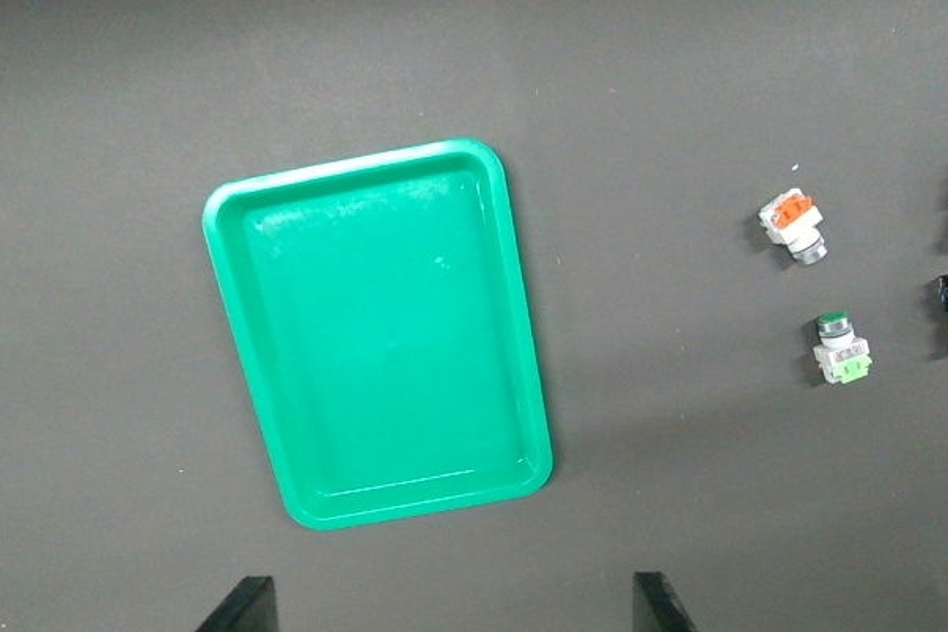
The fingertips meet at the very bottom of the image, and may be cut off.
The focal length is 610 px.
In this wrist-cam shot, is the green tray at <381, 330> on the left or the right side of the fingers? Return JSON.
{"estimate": "left"}

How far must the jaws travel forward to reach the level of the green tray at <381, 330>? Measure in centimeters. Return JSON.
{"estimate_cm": 42.0}

